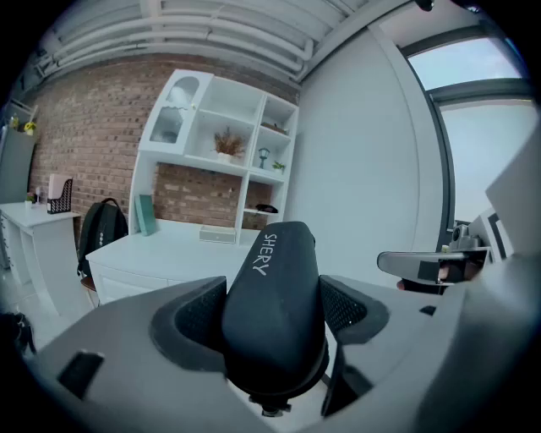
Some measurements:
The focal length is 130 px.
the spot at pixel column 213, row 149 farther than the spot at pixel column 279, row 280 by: 79.8 cm
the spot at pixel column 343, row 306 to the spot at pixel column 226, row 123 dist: 101.7 cm
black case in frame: Yes
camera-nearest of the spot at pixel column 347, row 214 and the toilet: Toilet not found
